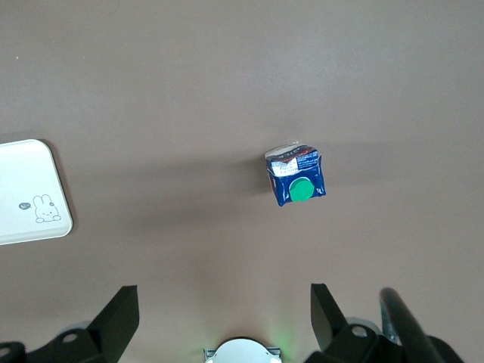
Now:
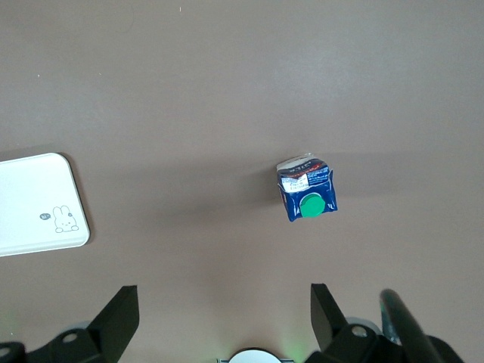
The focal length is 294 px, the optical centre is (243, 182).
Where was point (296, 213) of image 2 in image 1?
[285, 198]
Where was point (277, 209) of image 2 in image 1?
[266, 197]
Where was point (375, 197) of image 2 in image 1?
[361, 186]
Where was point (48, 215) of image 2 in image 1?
[28, 205]
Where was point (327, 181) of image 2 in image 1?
[316, 165]
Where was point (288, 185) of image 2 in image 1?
[278, 169]
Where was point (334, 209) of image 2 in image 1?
[323, 193]
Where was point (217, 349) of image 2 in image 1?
[204, 338]
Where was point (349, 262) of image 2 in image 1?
[335, 250]
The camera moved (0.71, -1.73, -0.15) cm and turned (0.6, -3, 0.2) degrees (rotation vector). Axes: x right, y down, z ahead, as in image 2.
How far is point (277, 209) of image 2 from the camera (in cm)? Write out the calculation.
Match in image 1: (266, 197)
Lens distortion: small
Corrected for the turn = (266, 197) rotated by (-0.6, 3, -0.2) degrees = (282, 200)
Parallax in y = 200 - 209 = -9 px, too small to triangulate
Depth by eye ~ 61.5 cm
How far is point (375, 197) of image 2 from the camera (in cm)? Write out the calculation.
Match in image 1: (361, 186)
Lens distortion: small
Corrected for the turn = (361, 186) rotated by (-0.6, 3, -0.2) degrees = (379, 189)
Parallax in y = 189 - 197 = -8 px, too small to triangulate
Depth by eye ~ 58.8 cm
